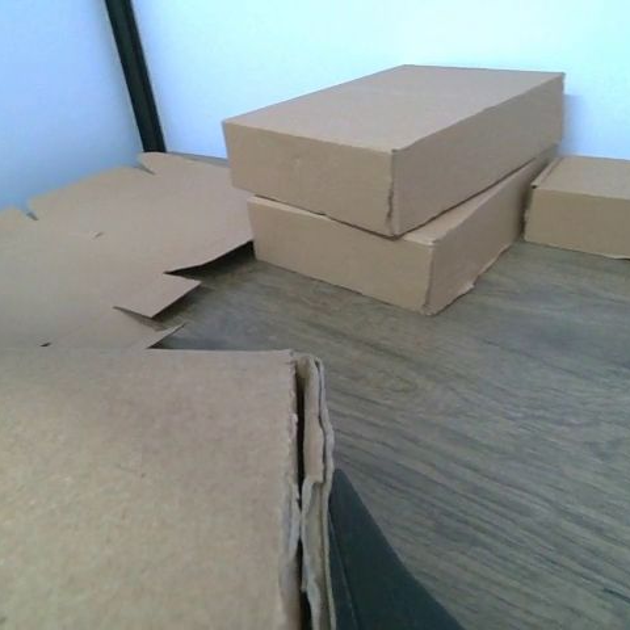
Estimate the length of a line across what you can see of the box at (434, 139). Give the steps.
True size ≈ 29.6 cm
Edges: (257, 194), (562, 100)
Apparent size = √((562 − 257)² + (194 − 100)²) = 319 px
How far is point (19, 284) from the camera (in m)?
0.499
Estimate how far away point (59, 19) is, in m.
0.698
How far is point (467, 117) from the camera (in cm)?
37.4
